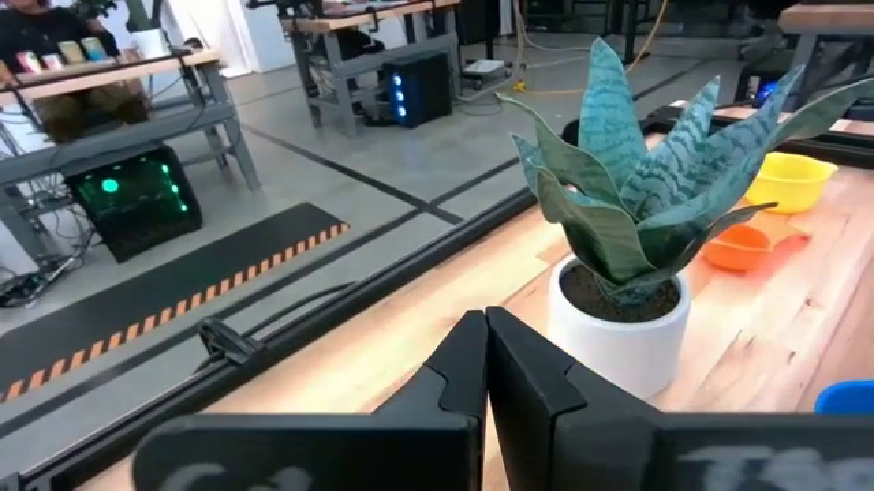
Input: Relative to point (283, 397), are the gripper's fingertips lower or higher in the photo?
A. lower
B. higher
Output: B
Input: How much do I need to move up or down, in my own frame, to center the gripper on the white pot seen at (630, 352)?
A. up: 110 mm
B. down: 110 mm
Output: B
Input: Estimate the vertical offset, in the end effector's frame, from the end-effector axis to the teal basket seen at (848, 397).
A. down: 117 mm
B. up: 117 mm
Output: A
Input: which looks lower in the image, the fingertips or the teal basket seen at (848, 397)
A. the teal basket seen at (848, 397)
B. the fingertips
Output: A
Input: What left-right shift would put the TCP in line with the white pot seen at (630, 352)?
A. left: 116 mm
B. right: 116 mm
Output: B
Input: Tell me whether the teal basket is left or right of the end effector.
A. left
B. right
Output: B
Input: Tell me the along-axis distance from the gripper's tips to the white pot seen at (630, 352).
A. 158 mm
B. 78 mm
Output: A
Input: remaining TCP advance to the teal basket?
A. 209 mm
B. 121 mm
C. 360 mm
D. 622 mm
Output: B
